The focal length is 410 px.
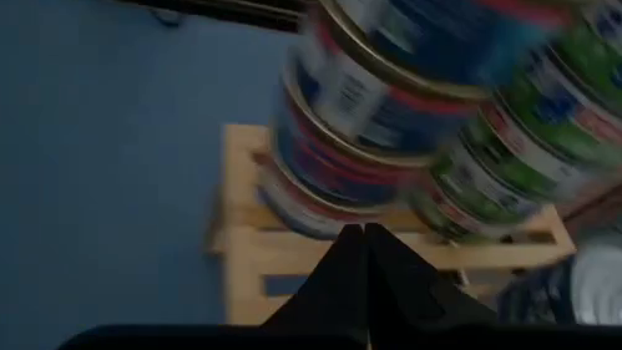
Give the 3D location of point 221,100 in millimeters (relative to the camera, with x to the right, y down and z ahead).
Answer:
(-106, -88, 483)

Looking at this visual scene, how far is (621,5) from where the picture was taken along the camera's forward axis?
14.4cm

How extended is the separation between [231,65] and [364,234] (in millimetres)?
461

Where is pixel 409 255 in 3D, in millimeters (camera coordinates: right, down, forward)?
(21, 17, 85)

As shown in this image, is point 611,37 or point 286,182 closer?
point 611,37

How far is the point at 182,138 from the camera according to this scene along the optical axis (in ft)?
1.439

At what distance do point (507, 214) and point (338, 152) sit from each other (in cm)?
12.0

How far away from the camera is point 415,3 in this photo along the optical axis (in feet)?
0.373

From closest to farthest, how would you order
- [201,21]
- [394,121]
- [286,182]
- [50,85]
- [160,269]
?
1. [394,121]
2. [286,182]
3. [160,269]
4. [50,85]
5. [201,21]

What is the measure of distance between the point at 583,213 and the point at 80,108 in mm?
1763

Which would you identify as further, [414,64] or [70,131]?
[70,131]

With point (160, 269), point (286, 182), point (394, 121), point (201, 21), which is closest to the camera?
point (394, 121)

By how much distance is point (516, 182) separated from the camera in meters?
0.207

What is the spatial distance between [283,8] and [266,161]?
46.2 cm

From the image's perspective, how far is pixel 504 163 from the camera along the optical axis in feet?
0.671

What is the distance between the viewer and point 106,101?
434 mm

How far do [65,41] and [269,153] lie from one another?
1.253ft

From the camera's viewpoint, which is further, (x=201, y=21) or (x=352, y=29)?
(x=201, y=21)

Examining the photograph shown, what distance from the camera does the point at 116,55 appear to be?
1.542ft

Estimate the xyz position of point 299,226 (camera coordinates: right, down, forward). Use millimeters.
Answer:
(-6, 27, 219)

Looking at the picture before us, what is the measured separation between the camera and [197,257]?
37.7 cm

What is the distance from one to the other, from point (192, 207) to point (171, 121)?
0.107 metres

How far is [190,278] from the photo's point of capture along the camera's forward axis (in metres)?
0.365
